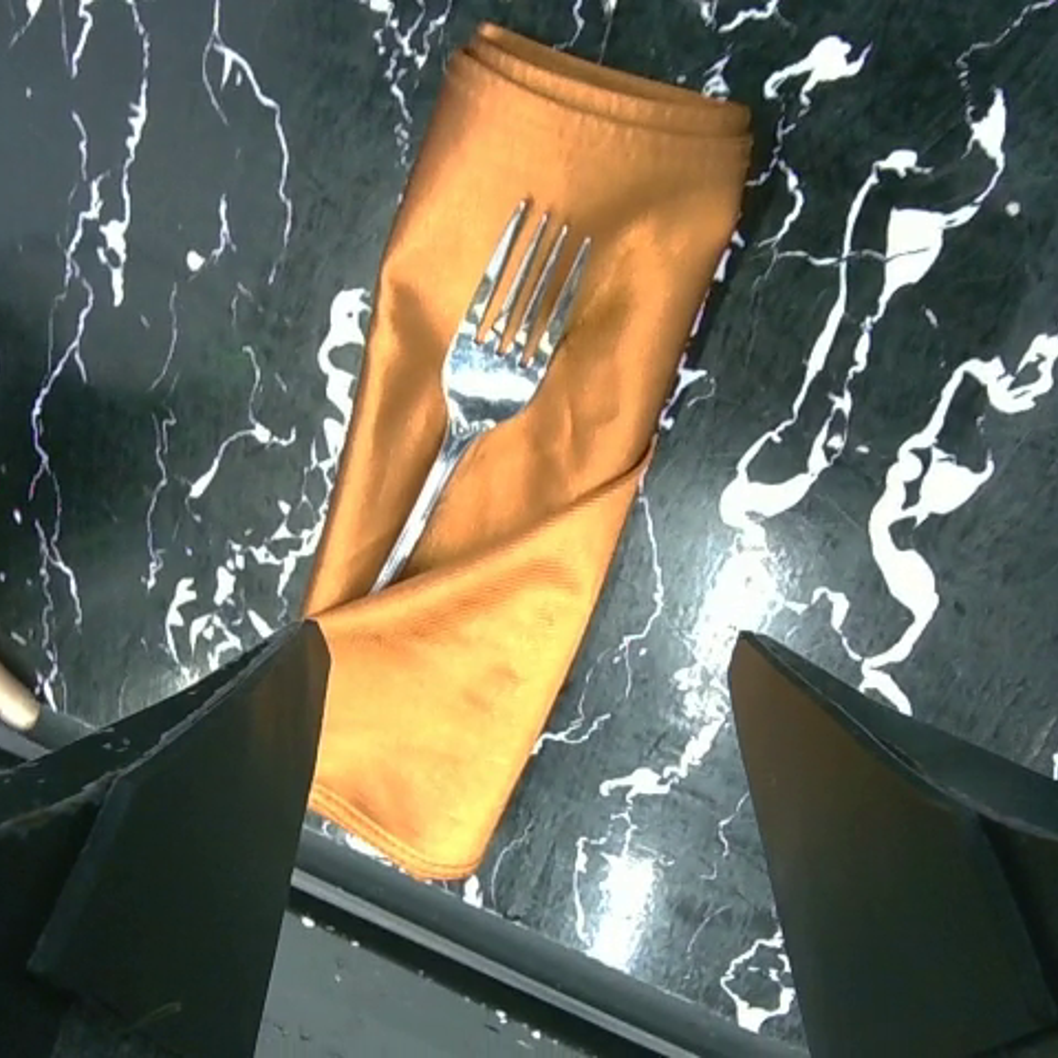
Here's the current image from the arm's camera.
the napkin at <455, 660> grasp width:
8.4cm.
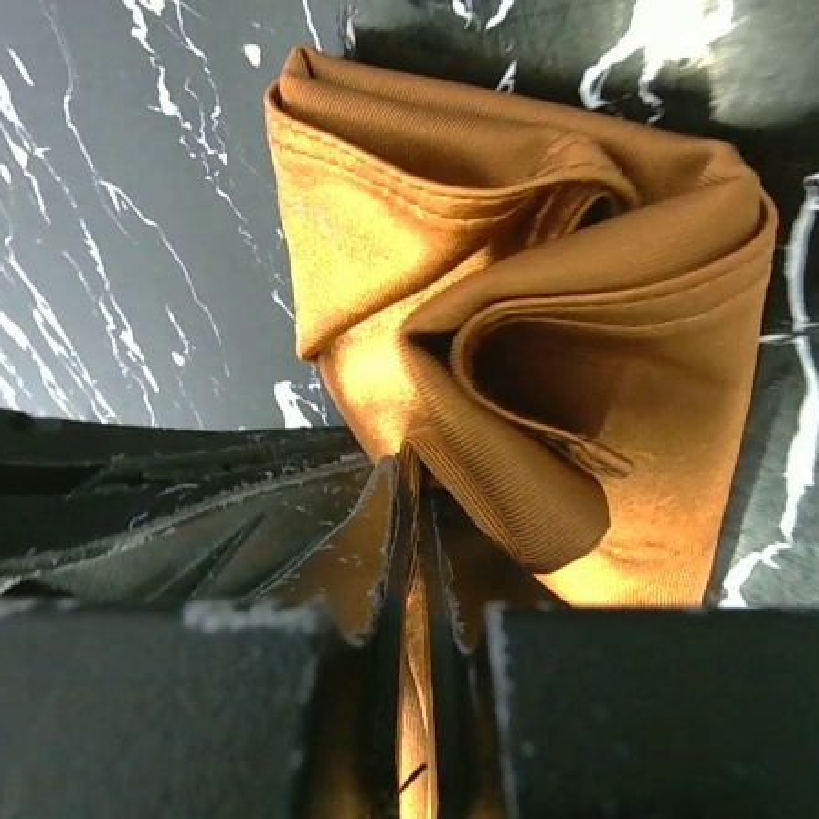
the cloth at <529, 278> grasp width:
7.7cm.
